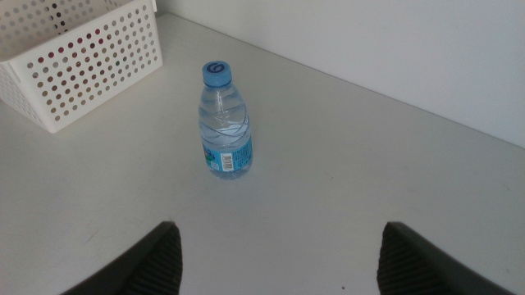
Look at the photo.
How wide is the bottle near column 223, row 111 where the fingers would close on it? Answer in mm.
That'd be about 59 mm.

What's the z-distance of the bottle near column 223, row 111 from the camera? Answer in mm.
Estimated at 431 mm.

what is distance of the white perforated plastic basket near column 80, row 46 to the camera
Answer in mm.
Maybe 543 mm.

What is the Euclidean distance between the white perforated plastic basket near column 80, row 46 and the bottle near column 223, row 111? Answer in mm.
Roughly 268 mm in a straight line.

